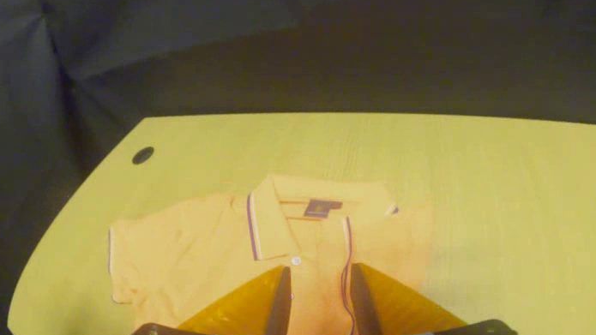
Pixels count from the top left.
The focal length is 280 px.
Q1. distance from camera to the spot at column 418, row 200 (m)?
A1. 0.321m.

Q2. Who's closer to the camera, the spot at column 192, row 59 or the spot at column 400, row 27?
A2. The spot at column 400, row 27.

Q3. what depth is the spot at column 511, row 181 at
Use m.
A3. 0.302m.

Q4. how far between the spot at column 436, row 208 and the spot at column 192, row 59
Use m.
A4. 0.510m.

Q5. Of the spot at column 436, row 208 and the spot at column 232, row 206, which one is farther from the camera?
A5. The spot at column 232, row 206.

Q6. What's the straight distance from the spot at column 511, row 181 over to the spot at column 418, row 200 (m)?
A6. 0.150m.

